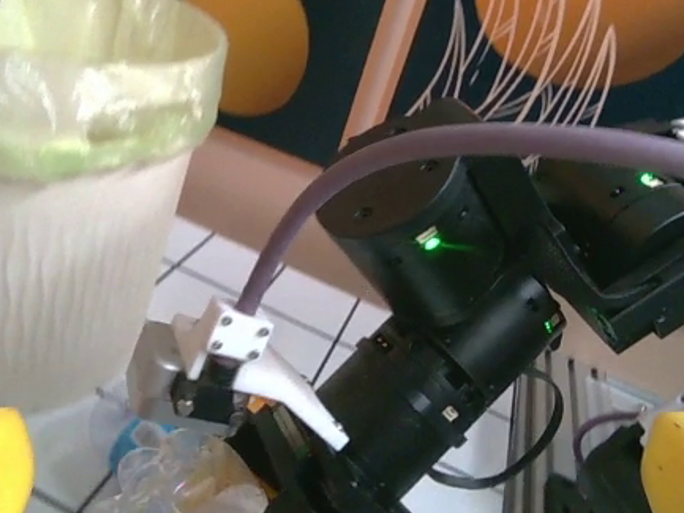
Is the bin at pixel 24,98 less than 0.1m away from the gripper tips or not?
No.
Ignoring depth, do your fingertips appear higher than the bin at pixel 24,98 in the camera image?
No.
